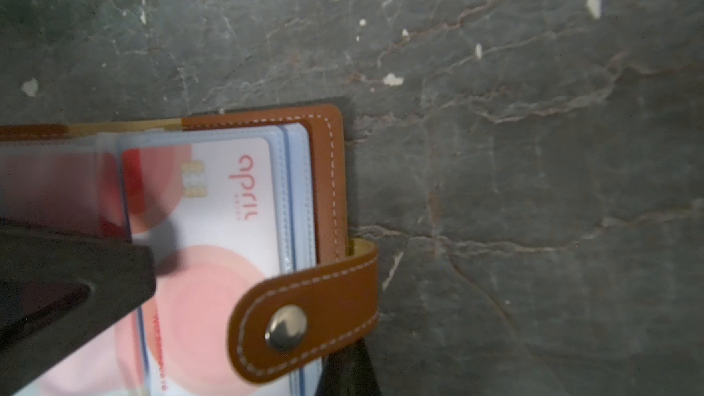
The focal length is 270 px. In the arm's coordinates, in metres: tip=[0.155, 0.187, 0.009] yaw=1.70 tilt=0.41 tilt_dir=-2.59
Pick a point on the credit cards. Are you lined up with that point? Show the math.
Credit cards: at (213, 243)
Where the gripper would land: (347, 339)
Gap right in the image ≈ -0.043 m
Gap up in the image ≈ 0.035 m
Image right, in the arm's axes = (cos(yaw), sin(yaw)) = (cos(1.70), sin(1.70)) = (-0.129, 0.992)
Image up, in the arm's axes = (-sin(yaw), cos(yaw)) = (-0.992, -0.129)
Move = gap right * image right + gap up * image up = -0.043 * (-0.129, 0.992) + 0.035 * (-0.992, -0.129) = (-0.029, -0.047) m
Target = tip + move = (0.155, 0.187) + (-0.029, -0.047) = (0.126, 0.140) m
Length of the move = sqrt((-0.029)^2 + (-0.047)^2) = 0.055 m
Lined up (within 0.02 m)? 0.055 >= 0.02, so no
